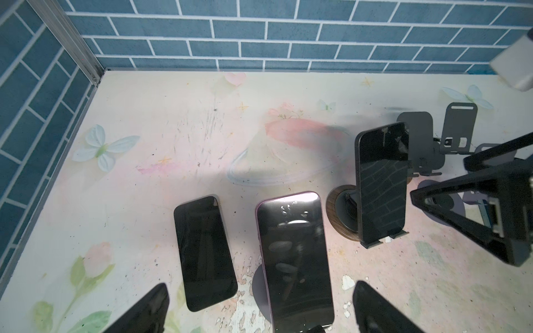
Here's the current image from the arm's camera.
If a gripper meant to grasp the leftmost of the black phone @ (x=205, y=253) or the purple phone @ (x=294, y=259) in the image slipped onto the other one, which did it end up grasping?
The purple phone.
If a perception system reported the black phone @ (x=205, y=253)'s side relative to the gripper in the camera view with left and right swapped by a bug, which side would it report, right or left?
Right.
